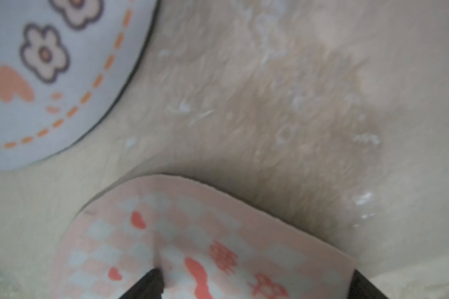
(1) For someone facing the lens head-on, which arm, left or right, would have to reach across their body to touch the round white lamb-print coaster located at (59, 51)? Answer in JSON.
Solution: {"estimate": "left"}
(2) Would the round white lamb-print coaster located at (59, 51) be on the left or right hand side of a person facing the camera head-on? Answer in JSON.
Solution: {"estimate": "right"}
